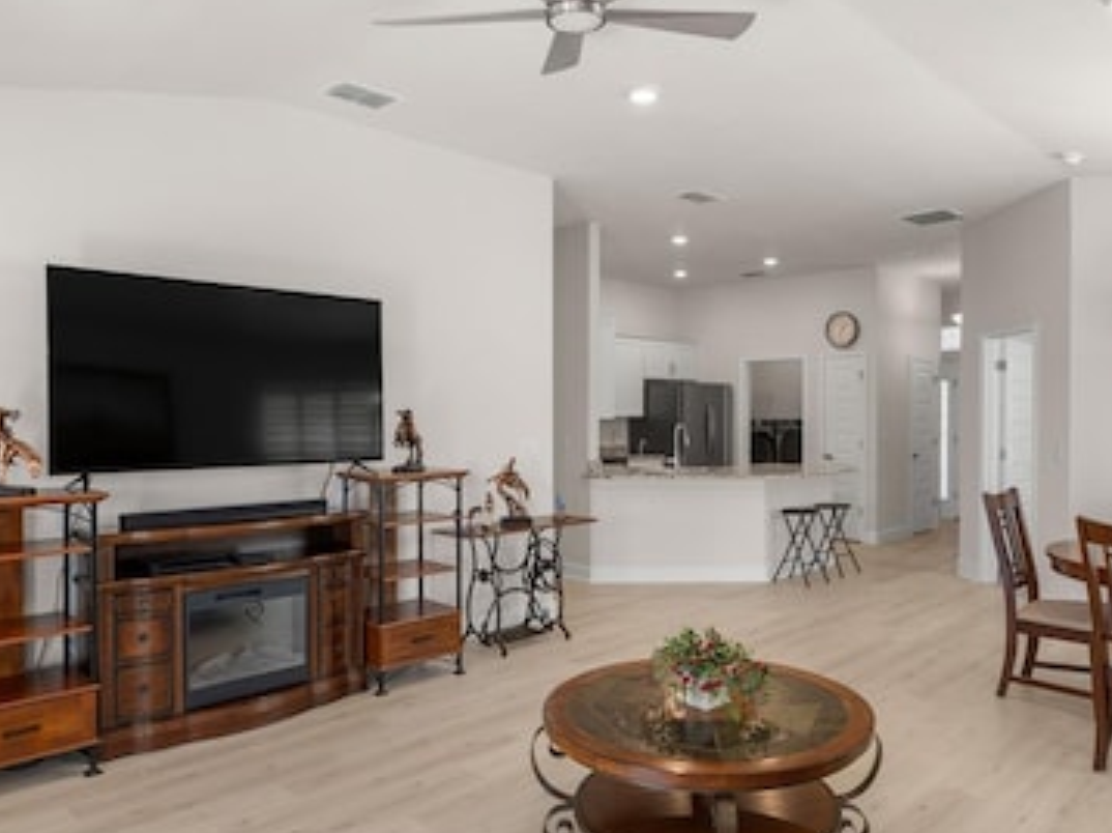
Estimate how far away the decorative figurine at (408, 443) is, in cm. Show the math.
Endpoints: (407, 408), (409, 472)
Physical size ≈ 33.6 cm
Apparent size = sqrt((409 - 407)^2 + (472 - 408)^2) = 64 px
Focal length ≈ 950 px
Distance = focal length * physical size / apparent size = 950 * 33.6 / 64 = 498.8 cm
